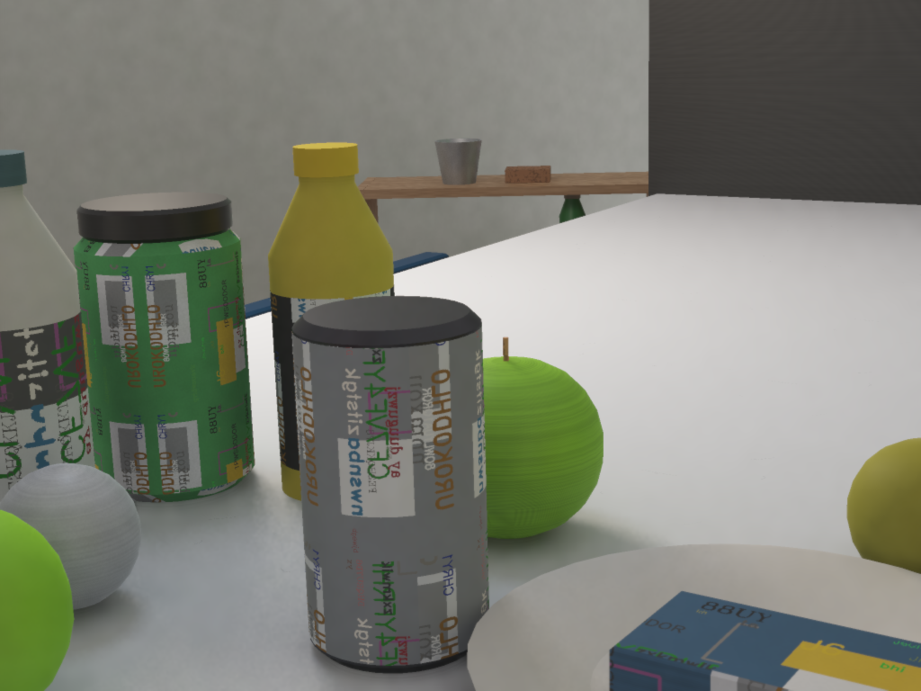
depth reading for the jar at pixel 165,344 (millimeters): 640
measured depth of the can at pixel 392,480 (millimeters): 463
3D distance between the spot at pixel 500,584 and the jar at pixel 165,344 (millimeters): 198
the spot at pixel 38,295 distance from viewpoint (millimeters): 569
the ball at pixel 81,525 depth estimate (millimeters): 518
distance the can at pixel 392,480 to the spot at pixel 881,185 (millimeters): 1247
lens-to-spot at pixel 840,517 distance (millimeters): 618
